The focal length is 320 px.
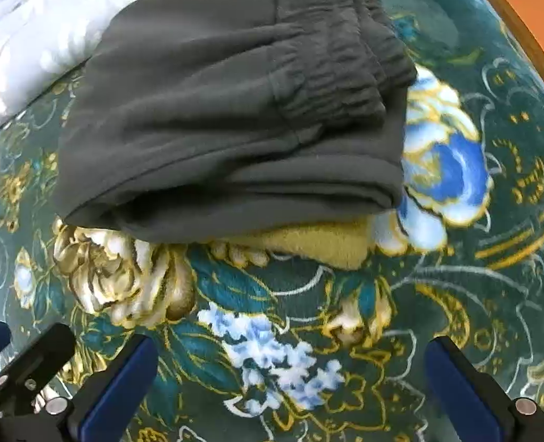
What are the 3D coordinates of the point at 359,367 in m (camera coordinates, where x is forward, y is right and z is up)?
(0.241, 0.072, -0.122)

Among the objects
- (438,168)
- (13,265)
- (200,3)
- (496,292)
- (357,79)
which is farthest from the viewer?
(13,265)

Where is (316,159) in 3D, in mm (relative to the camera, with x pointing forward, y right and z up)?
(158, 22, 31)

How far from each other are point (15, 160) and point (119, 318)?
373 millimetres

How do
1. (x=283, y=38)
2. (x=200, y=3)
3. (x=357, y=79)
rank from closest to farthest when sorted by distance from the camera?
1. (x=357, y=79)
2. (x=283, y=38)
3. (x=200, y=3)

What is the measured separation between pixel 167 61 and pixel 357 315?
235 millimetres

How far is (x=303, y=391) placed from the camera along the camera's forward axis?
0.249 meters

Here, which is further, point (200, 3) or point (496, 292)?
point (496, 292)

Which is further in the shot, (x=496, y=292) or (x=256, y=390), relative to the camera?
(x=256, y=390)

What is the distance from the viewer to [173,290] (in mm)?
299

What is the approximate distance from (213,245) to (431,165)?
8.40 inches

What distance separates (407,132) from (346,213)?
14.9 cm

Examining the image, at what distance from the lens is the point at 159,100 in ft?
0.536

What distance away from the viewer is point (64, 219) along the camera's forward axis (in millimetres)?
177

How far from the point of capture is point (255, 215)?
18.8cm

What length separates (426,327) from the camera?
0.233m

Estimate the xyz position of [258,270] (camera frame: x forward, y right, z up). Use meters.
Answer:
(0.284, -0.012, -0.044)

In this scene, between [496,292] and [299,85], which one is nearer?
[299,85]

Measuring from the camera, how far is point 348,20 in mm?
136

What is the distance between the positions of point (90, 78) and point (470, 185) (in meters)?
0.331

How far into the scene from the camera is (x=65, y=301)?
1.092 ft

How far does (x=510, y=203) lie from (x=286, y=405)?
10.72 inches

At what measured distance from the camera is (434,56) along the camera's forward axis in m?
0.276
